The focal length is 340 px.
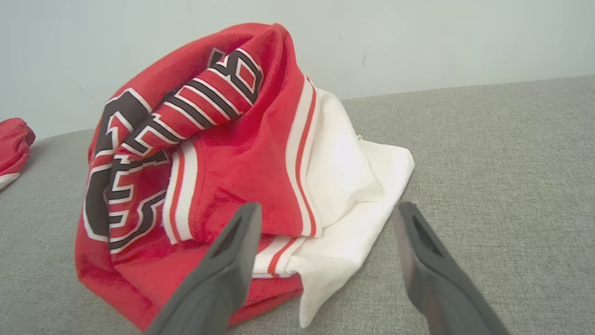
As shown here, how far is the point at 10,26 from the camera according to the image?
2.125 ft

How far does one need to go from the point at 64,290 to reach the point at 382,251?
8.04 inches

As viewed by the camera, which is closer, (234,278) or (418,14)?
(234,278)

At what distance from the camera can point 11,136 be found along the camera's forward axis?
448 millimetres

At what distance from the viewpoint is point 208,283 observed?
7.7 cm

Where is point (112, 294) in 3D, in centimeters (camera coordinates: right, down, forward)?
(-9.4, 6.5, 17.8)

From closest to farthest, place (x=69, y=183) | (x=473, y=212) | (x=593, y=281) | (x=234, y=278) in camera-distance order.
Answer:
1. (x=234, y=278)
2. (x=593, y=281)
3. (x=473, y=212)
4. (x=69, y=183)

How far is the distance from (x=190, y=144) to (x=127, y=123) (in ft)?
0.11

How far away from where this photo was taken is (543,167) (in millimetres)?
198

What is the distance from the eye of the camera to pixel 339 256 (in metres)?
0.17

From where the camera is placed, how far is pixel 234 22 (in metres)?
0.52

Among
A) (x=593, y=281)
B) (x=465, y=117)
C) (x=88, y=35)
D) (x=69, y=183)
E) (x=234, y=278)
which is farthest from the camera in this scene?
(x=88, y=35)

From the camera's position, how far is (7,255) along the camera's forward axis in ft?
0.91

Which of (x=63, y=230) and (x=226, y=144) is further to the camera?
(x=63, y=230)

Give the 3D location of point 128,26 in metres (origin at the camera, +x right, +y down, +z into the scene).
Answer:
(-0.274, -0.230, 0.579)

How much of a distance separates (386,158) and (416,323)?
0.11 m

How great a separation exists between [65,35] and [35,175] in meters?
0.34

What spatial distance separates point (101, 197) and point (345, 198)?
0.13 meters

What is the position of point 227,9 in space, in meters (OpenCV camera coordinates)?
(-0.103, -0.235, 0.514)

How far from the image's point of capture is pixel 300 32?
50.1cm

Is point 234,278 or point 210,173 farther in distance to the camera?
point 210,173

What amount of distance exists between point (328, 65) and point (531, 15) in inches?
11.14

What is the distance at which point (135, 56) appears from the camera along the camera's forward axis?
1.987 ft
